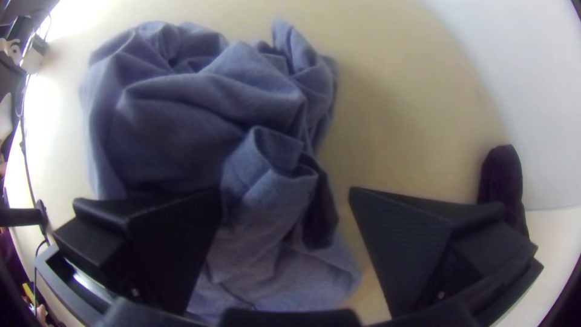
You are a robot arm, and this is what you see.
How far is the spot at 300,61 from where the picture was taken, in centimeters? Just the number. 13.3
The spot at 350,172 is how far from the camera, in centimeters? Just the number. 18.7
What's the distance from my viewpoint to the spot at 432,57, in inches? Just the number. 9.1
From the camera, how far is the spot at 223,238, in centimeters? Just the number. 9.4
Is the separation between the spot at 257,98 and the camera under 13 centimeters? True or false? true
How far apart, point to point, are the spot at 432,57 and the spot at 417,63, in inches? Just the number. 1.6
